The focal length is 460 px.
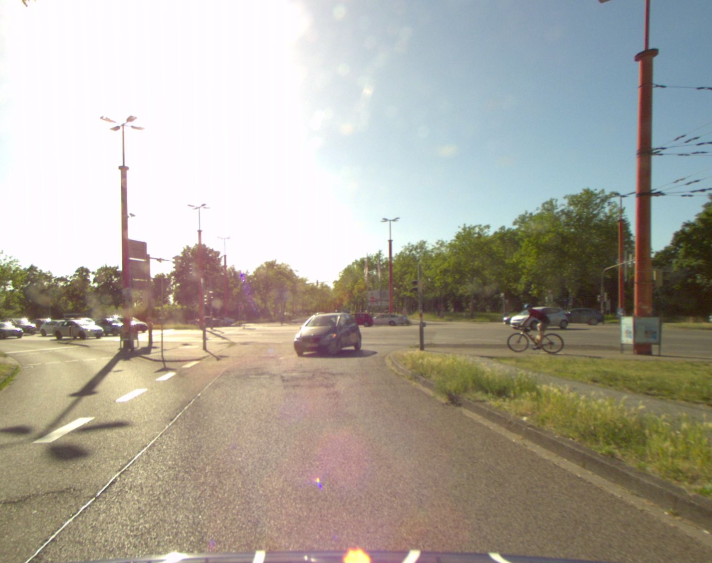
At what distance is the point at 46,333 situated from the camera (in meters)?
37.0

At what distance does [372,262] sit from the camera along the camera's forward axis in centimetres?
7198

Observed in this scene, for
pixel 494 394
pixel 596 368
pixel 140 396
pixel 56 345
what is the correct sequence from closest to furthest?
pixel 494 394, pixel 140 396, pixel 596 368, pixel 56 345

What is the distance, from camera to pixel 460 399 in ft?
26.2

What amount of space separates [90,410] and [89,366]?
9.01 m

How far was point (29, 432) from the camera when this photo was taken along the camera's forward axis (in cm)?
605

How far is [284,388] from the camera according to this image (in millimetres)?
9919

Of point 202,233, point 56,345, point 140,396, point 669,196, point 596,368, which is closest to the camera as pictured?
point 140,396

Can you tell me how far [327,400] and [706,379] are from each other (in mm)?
8416

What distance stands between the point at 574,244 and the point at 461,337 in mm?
46520

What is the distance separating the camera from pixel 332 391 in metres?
9.67

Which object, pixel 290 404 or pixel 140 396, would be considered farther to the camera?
pixel 140 396

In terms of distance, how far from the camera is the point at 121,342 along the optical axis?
26927 mm

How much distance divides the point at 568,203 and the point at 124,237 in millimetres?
63823

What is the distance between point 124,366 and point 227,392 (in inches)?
297

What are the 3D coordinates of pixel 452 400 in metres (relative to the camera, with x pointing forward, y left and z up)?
(7.95, -1.49, -2.00)

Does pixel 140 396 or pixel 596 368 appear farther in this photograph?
pixel 596 368

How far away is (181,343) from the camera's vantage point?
2611cm

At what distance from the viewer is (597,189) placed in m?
70.4

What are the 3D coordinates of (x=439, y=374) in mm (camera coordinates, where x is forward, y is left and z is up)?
(10048, -1606, -1995)

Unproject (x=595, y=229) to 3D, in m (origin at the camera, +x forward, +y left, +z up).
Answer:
(68.76, -29.85, 6.35)

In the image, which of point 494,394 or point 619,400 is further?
point 619,400

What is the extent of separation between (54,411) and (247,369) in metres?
6.76
